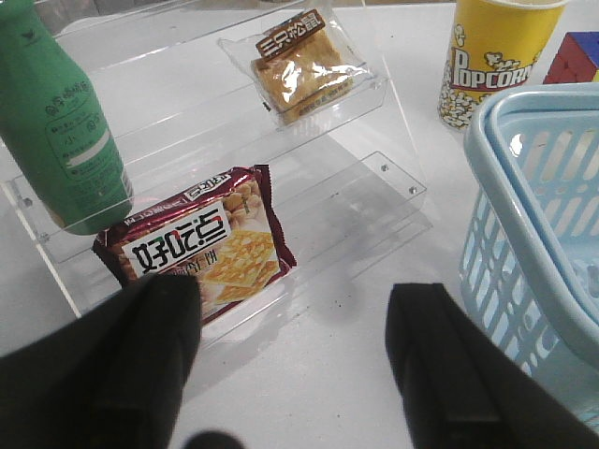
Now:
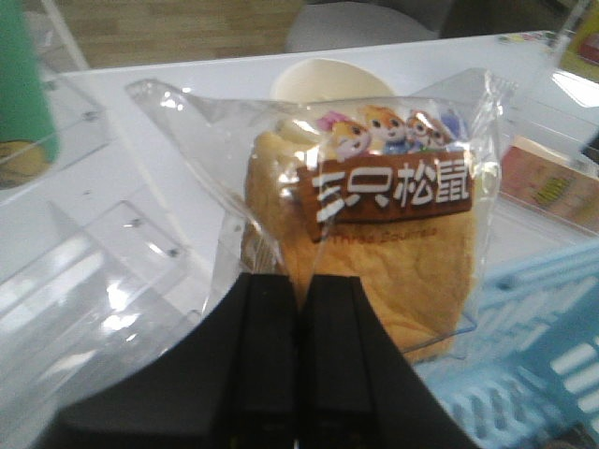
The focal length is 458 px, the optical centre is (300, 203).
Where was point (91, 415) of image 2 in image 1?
on the gripper
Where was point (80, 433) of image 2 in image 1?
on the gripper
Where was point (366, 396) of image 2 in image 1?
on the gripper
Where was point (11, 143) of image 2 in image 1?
out of view
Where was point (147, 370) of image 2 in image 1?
on the gripper
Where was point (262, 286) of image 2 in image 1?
on the gripper
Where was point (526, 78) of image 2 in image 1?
out of view
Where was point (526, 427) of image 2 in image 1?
out of view
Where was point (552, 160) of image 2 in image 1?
out of view
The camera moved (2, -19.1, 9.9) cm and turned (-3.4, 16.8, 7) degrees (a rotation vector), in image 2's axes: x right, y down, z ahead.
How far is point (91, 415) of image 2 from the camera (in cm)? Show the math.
In image 1: it moves with the camera, so can't triangulate
Depth by eye: about 6.2 cm
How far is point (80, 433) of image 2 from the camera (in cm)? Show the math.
In image 1: it moves with the camera, so can't triangulate
Depth by eye: about 5.8 cm
